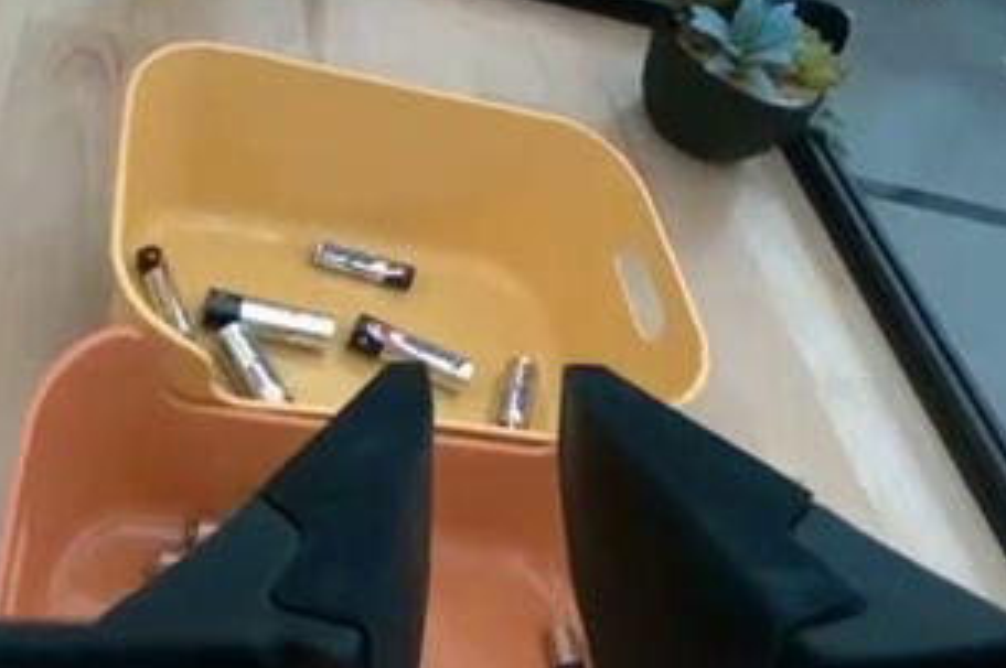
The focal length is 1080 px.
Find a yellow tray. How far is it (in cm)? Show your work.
Position in the image: (282, 153)
Endpoints: (115, 211), (681, 275)
Span in pixels = √((681 − 115)² + (275 − 211)²) = 570 px
Physical span ≈ 21.0 cm
Depth = focal length × physical span ÷ span in pixels = 1080 × 21.0 ÷ 570 = 39.8 cm
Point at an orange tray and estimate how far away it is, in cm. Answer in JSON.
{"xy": [143, 464], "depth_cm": 31.3}
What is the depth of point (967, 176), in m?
2.529
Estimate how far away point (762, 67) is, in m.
0.540
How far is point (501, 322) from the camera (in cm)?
44.8
